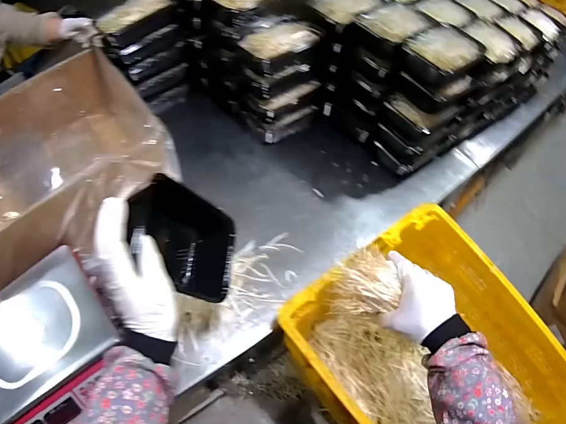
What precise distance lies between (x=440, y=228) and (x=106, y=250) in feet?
2.00

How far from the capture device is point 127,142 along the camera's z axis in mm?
858

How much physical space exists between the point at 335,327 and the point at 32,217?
62.9cm

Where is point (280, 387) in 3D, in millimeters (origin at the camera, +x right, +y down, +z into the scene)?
(-11, 653, 1322)

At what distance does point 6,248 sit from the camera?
535mm

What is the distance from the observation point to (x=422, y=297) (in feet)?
1.46

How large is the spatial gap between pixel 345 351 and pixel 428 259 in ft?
0.94

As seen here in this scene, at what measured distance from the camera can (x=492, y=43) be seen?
0.68 m

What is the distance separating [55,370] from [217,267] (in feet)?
1.06

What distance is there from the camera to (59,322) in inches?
20.68

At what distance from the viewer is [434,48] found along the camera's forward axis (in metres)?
0.64

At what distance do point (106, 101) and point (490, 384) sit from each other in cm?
97.0

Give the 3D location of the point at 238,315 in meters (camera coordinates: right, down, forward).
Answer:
(-0.080, 0.183, 0.659)

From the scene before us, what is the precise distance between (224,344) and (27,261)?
0.40 metres

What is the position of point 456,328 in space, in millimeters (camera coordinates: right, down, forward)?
(215, 142, 423)

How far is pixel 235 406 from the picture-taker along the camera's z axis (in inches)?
49.53

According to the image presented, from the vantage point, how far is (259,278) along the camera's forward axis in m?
0.70

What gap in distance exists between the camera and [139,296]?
354mm
